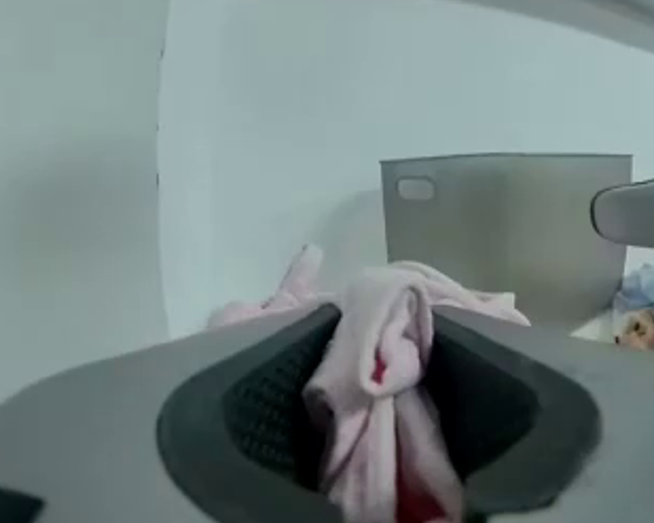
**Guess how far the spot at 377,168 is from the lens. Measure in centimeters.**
51.3

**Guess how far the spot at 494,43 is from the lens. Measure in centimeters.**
47.8

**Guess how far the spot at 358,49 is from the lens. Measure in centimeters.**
45.5

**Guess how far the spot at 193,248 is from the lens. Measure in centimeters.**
42.5

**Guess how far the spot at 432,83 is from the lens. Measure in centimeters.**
48.7

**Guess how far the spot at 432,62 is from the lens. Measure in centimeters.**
47.6

